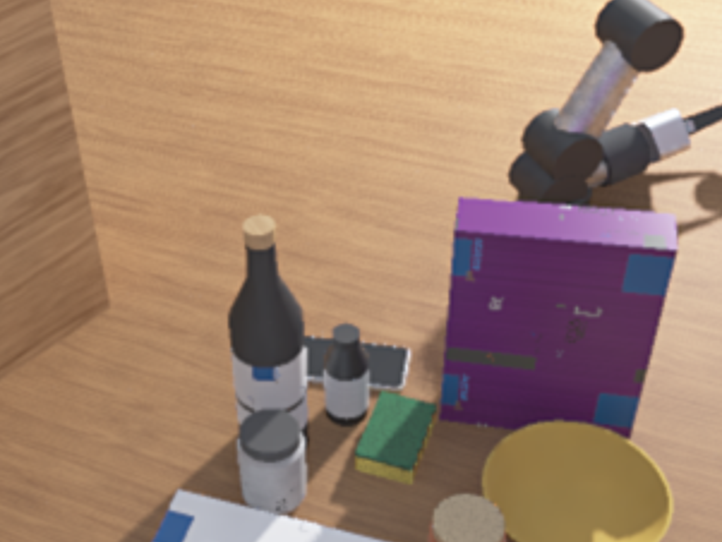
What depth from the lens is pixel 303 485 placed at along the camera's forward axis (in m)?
1.131

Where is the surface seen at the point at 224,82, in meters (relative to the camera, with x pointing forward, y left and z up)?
(1.787, 0.223, 0.307)

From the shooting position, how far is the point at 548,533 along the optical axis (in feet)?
3.674

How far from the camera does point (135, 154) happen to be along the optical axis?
163.3 centimetres

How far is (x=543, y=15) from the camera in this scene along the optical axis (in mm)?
1936

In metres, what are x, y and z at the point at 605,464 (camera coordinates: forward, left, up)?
(1.165, -0.247, -0.198)

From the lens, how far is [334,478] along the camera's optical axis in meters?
1.172

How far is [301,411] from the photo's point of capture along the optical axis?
45.35 inches

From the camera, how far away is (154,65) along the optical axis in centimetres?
183.2

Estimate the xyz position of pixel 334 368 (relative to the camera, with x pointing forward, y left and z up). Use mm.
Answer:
(1173, 28, -103)

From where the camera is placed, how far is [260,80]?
1791mm

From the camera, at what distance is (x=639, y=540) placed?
1095 mm
